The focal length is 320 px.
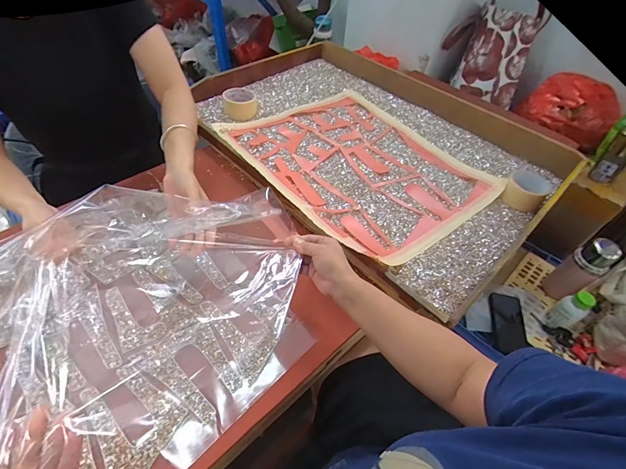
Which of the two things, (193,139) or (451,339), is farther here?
(193,139)

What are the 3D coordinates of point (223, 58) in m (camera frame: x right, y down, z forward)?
(-0.456, -0.896, 1.654)

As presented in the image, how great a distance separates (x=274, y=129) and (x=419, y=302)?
60.8cm

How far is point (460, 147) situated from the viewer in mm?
864

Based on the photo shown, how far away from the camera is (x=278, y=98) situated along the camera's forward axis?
0.99m

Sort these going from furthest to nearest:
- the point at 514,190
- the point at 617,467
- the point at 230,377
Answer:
the point at 514,190
the point at 230,377
the point at 617,467

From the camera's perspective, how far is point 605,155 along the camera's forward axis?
825 mm

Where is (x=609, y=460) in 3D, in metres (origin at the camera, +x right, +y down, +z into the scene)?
(0.185, 0.141, 0.203)

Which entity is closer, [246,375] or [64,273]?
[246,375]

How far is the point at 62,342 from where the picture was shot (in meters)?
0.50

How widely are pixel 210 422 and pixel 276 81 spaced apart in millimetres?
973

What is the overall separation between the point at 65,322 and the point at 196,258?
21.9cm

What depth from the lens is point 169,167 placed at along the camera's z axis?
57.2cm

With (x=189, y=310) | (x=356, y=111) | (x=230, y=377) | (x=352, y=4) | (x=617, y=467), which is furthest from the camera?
(x=352, y=4)

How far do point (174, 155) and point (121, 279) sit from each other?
241 mm

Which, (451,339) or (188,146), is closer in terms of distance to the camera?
(451,339)

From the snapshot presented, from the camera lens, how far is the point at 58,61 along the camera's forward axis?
2.020 feet

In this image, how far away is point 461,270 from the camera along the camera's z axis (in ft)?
1.99

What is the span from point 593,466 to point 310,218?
1.599ft

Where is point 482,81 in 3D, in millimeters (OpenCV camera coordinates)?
(601, -544, 1154)

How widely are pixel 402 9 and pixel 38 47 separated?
112.5 centimetres

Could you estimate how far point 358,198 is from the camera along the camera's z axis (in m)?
0.73

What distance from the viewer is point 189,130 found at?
630mm
